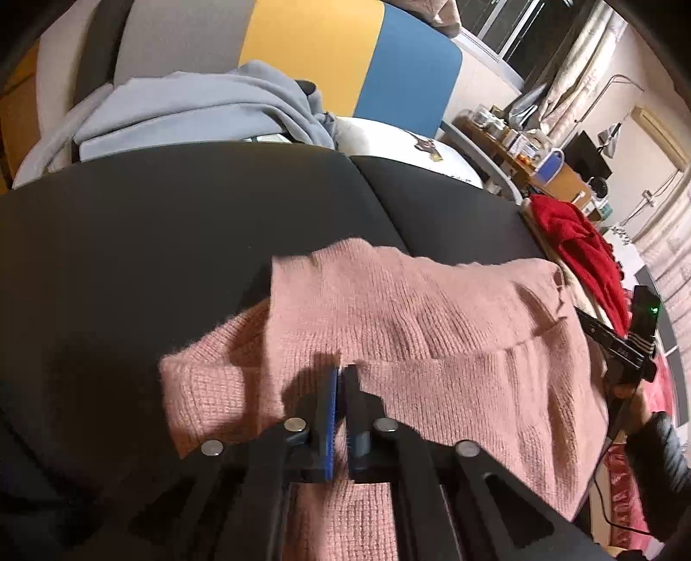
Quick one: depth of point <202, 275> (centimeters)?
16.1 cm
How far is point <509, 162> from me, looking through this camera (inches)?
37.1 in
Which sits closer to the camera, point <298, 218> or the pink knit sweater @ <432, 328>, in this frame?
the pink knit sweater @ <432, 328>
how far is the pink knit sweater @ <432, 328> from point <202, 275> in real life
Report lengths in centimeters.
15.2 cm
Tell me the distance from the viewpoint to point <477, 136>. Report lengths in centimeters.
104.7 cm
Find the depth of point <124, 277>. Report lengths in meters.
0.138 m
